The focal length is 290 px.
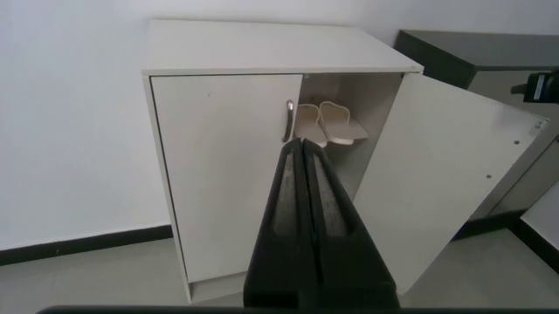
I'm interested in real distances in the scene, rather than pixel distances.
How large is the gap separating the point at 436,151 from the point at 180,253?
0.573 m

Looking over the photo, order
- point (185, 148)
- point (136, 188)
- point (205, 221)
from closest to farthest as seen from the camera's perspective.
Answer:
point (185, 148), point (205, 221), point (136, 188)

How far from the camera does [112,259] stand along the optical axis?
892mm

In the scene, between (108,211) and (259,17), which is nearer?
(259,17)

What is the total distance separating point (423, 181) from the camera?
59.5 cm

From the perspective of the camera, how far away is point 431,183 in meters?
0.582

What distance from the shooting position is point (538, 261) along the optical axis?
116.1cm

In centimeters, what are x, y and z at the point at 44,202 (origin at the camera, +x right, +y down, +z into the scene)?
(-63.1, 11.4, 76.0)

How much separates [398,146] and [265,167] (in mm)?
286

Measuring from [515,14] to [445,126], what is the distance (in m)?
0.601

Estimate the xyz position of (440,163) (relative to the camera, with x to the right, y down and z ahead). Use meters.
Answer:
(0.315, 0.006, 0.553)

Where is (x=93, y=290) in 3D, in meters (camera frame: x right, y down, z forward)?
(-0.544, 0.379, 0.828)

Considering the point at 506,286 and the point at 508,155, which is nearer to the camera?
the point at 508,155

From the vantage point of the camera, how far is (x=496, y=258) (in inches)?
44.91

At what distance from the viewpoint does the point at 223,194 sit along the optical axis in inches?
21.98

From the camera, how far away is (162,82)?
0.384 m

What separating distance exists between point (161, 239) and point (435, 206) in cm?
82.6

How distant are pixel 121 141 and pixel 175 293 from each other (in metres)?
0.476

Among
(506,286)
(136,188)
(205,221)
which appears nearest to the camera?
(205,221)

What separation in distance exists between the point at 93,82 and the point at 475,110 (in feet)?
2.450

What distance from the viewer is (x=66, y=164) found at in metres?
0.709

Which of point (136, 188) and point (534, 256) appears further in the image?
point (534, 256)

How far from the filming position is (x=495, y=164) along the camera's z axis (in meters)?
0.488
